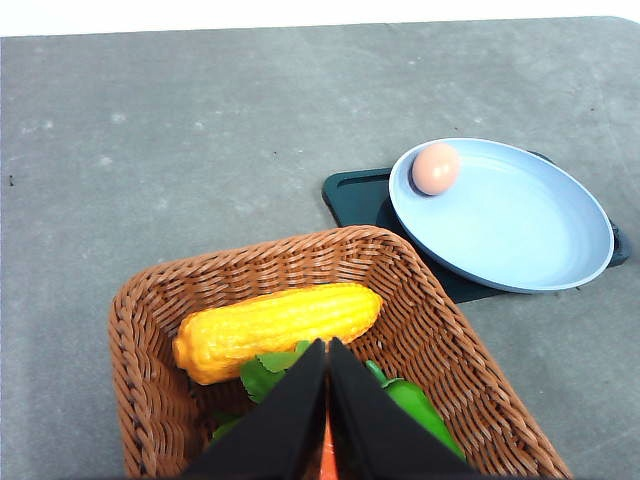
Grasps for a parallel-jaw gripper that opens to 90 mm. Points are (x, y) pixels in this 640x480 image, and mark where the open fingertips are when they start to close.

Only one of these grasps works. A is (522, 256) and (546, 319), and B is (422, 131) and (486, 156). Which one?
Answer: A

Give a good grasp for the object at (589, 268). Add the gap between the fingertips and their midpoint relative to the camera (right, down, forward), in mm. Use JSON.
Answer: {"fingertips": [[387, 166], [457, 199]], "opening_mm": 78, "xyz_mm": [89, -57, 455]}

